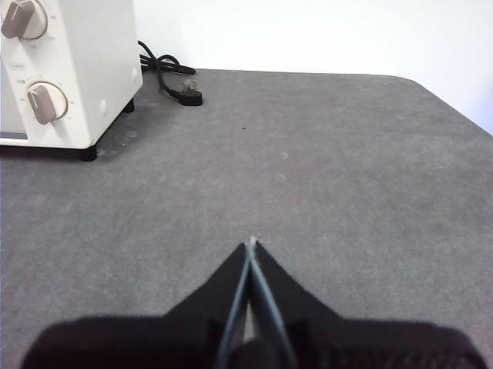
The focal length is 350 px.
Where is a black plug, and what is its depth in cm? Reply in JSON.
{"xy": [190, 96], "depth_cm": 54.8}
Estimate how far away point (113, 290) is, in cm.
25.2
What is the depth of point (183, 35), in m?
0.686
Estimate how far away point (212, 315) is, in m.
0.079
